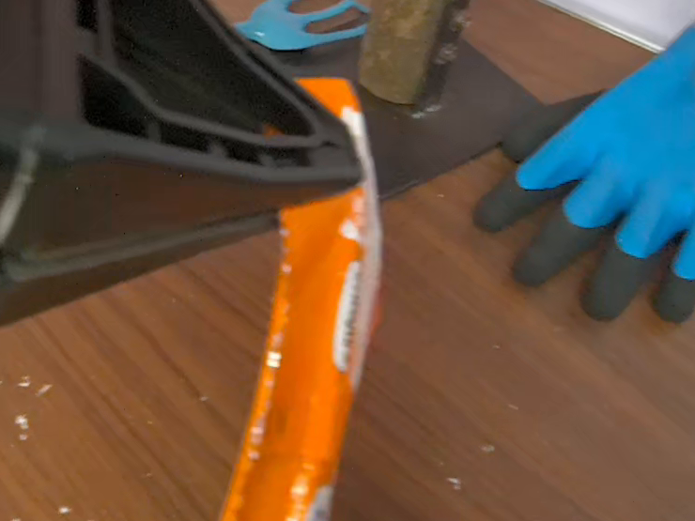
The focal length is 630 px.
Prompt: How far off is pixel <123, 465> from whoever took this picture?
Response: 28.0 centimetres.

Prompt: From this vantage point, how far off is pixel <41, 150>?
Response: 6.7 centimetres.

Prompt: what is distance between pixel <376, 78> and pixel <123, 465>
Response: 28.5 centimetres.

